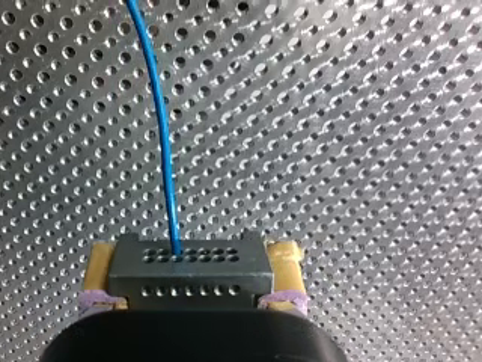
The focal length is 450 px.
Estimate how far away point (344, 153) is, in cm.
37.0
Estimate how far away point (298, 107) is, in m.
0.348
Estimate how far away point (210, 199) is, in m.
0.399
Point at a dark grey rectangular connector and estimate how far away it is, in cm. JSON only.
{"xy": [214, 278], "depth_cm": 11.1}
